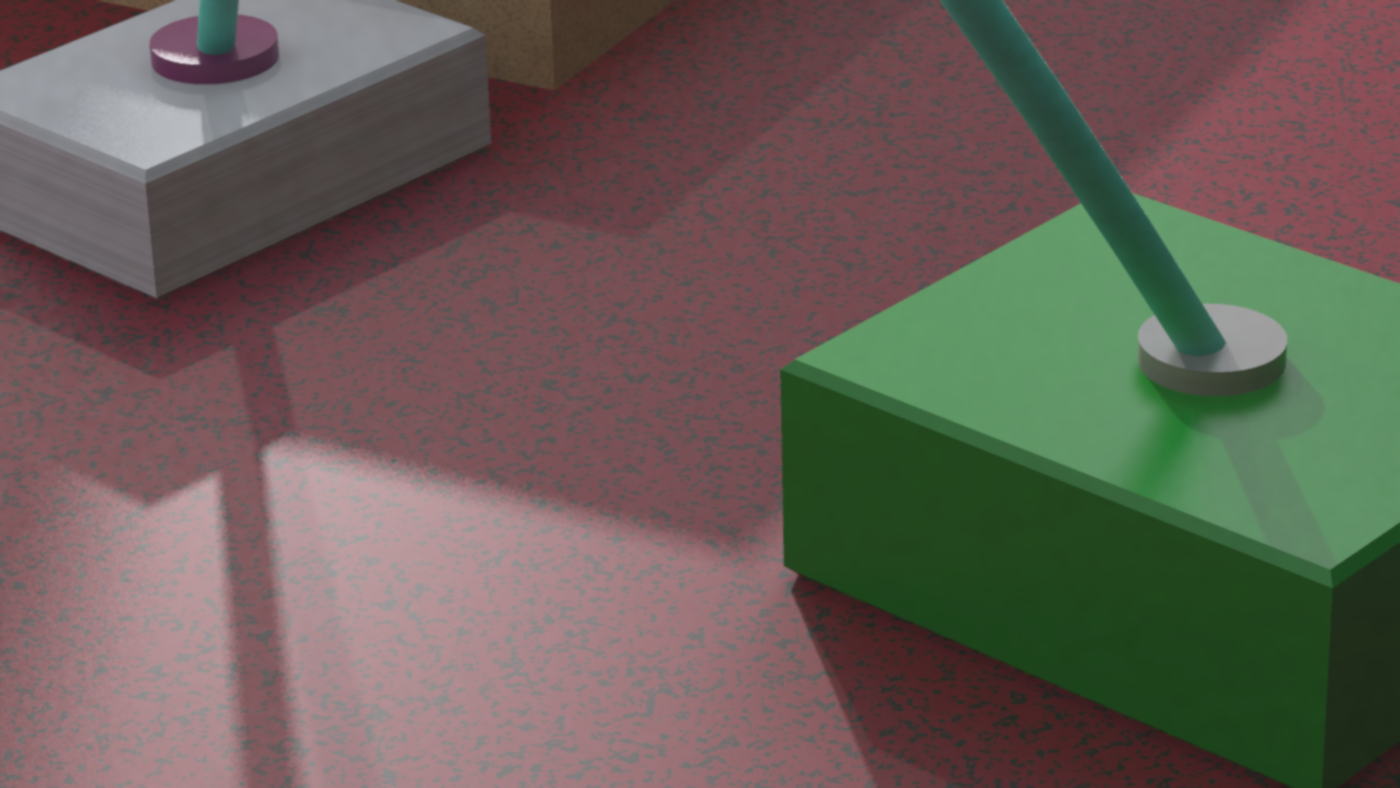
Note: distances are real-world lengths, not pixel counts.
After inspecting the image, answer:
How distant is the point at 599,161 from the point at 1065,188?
0.358ft

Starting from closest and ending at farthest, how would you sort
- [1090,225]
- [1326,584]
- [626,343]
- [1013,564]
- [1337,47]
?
[1326,584]
[1013,564]
[1090,225]
[626,343]
[1337,47]

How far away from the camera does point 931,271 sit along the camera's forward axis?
916 millimetres

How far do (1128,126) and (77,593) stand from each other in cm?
30.2

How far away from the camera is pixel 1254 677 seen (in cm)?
72.6

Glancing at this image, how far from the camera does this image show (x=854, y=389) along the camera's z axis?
770 millimetres

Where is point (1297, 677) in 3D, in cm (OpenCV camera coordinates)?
(10.3, 4.9, 71.9)

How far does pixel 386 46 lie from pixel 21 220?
0.092 metres

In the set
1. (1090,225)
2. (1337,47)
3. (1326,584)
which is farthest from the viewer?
(1337,47)

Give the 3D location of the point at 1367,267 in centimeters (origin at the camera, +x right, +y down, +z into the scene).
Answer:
(14.7, -2.8, 91.2)

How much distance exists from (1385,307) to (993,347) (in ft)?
0.251

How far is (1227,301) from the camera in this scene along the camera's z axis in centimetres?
79.6

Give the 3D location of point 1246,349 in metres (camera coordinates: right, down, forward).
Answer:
(0.101, -0.008, 0.768)

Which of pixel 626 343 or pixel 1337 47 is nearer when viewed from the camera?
pixel 626 343

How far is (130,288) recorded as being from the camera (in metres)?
0.918

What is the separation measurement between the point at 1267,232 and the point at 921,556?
190mm

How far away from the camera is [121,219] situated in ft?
2.978

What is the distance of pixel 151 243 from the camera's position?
35.57 inches

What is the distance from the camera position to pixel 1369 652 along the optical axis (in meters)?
0.722

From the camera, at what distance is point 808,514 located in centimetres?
79.0

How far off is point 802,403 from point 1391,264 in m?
0.190

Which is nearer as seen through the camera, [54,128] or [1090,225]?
[1090,225]

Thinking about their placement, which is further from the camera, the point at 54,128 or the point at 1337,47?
the point at 1337,47
